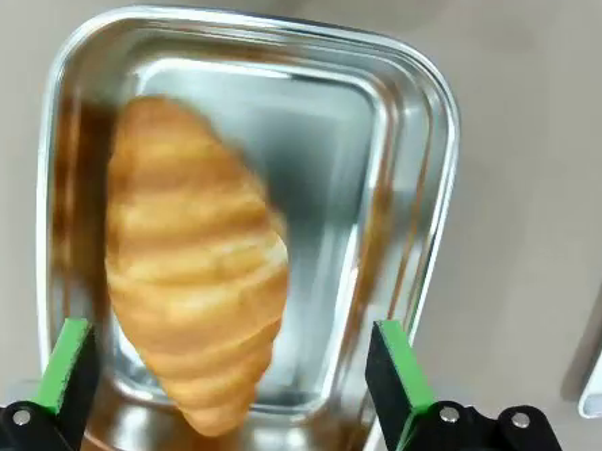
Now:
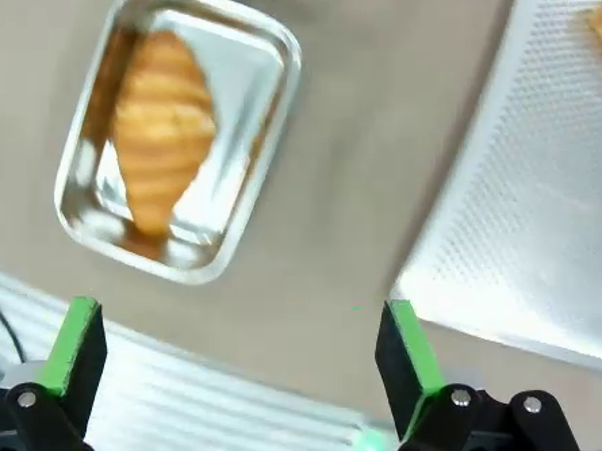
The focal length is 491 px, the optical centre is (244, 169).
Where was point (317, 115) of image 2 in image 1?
[453, 186]
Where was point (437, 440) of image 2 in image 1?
on the gripper
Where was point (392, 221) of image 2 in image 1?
[569, 310]
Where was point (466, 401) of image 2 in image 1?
on the gripper
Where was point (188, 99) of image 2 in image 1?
[231, 224]
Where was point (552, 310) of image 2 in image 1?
out of view
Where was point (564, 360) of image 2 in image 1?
out of view
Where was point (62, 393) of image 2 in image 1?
on the gripper
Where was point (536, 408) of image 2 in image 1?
on the gripper
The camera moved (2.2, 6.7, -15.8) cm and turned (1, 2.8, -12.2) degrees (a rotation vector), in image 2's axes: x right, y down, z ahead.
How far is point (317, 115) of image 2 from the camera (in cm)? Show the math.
In image 1: (453, 186)
Lens distortion: too large to triangulate
Estimated depth: about 35.7 cm
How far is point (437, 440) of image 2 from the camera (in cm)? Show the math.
In image 1: it moves with the camera, so can't triangulate
Estimated depth: about 7.7 cm
